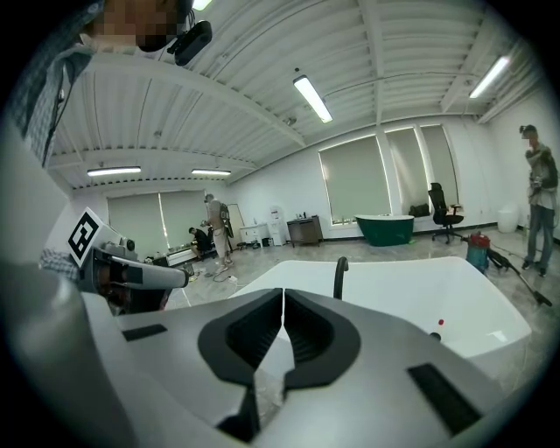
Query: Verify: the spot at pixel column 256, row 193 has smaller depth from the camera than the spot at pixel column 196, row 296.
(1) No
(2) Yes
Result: 1
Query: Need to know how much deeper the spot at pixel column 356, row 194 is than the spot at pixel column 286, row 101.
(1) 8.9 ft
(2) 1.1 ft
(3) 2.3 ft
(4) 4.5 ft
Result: 4
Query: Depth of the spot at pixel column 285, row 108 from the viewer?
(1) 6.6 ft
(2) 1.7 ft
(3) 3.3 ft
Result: 1
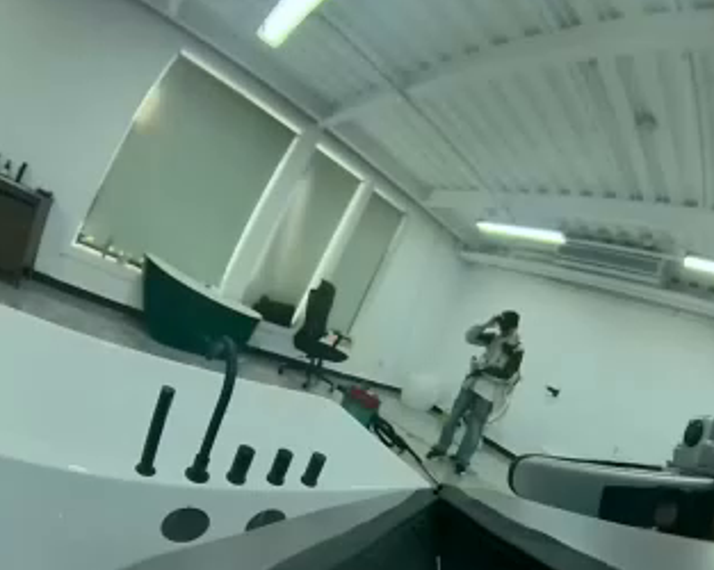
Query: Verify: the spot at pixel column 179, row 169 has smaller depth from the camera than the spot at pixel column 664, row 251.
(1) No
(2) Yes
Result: 1
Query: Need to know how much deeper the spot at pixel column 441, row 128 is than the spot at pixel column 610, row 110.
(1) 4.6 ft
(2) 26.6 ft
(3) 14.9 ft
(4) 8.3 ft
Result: 1
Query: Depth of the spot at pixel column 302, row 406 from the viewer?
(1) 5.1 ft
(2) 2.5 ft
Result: 1
